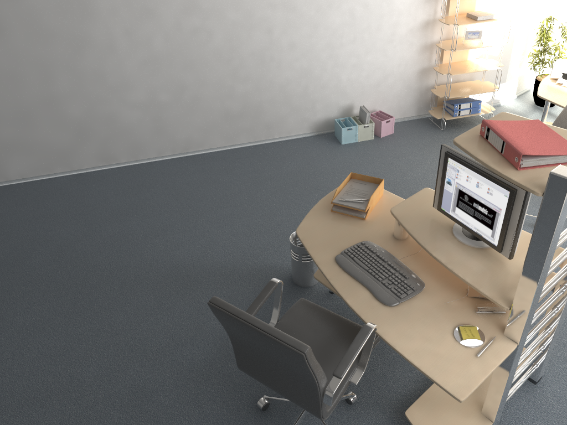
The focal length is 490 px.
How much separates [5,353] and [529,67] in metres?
6.17

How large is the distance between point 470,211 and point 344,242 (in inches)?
27.9

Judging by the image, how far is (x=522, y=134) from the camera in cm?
201

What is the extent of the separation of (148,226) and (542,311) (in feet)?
10.3

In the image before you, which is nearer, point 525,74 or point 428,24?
point 428,24

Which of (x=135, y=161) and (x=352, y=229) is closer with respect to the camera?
(x=352, y=229)

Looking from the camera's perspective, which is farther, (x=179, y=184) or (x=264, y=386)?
(x=179, y=184)

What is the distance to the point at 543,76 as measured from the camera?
575 centimetres

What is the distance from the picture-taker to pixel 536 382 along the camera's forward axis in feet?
9.07

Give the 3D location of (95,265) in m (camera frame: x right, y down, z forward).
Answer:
(-1.49, 0.42, 3.89)

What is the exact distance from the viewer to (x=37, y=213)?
457cm

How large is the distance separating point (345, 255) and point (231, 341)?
31.1 inches

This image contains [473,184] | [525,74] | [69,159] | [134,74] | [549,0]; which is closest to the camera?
[473,184]

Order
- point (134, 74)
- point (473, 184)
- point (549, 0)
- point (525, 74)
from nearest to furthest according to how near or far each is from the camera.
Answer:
1. point (473, 184)
2. point (134, 74)
3. point (549, 0)
4. point (525, 74)

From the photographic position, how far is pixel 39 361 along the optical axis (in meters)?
3.14

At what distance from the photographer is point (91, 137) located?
501 cm

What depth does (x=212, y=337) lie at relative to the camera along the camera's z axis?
321cm

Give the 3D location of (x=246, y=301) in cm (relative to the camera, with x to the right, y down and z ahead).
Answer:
(-26, 63, 346)

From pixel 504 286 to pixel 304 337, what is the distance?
0.97 metres

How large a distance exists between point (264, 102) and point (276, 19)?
84cm

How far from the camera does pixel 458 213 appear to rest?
2469 mm

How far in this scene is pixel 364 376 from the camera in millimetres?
2895

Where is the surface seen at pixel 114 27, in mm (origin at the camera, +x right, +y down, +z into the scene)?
(-1548, -1695, 4495)
